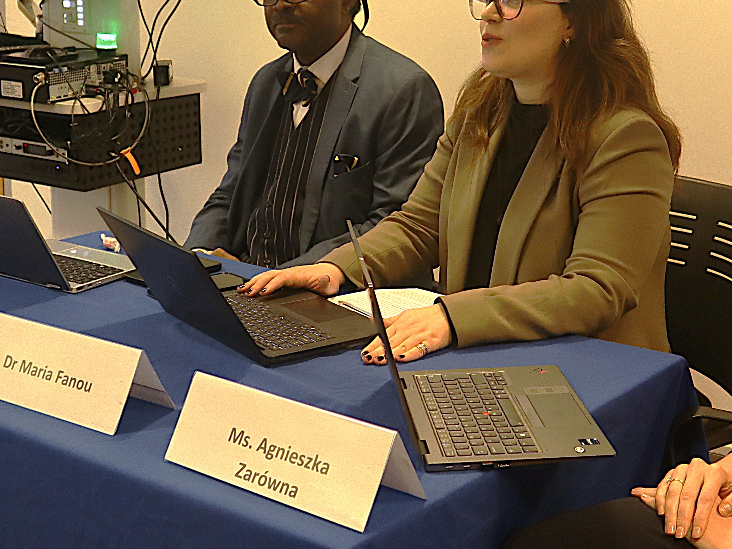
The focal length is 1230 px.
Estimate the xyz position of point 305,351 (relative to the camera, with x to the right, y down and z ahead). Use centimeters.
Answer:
(-8, 11, 176)

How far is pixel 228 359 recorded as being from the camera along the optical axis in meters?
1.76

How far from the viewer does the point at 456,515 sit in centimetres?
140

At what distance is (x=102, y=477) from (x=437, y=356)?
527 mm

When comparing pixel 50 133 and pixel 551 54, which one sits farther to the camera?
pixel 50 133

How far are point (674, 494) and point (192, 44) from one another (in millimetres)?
2912

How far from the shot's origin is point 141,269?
1883 millimetres

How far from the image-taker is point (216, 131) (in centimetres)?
414

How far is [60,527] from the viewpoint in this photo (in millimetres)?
1556

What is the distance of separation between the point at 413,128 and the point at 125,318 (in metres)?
1.07

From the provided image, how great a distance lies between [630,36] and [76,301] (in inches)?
40.8

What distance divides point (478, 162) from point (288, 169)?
801 millimetres

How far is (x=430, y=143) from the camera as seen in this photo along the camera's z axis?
9.23 ft

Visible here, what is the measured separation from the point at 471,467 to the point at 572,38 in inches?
37.6

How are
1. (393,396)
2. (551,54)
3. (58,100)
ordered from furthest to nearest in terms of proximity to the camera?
(58,100) → (551,54) → (393,396)

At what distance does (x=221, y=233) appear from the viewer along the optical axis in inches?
118

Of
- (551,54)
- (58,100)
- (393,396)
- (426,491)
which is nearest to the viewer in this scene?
(426,491)

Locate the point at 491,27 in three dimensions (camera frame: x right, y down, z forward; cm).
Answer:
(22, -43, 210)

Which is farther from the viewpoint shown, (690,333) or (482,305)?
(690,333)

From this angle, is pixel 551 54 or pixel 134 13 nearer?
pixel 551 54

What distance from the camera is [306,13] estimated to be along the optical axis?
282 centimetres

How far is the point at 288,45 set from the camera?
9.45 feet

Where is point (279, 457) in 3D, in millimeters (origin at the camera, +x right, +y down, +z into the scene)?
(-92, 198, 1384)
